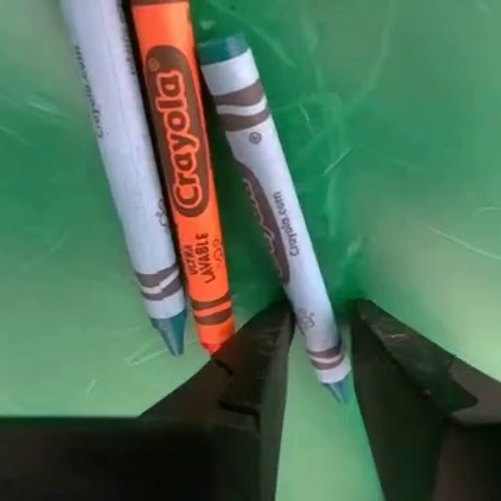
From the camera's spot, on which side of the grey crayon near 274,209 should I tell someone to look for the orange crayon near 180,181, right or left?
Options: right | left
left
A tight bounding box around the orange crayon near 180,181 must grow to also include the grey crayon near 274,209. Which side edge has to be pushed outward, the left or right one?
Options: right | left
right
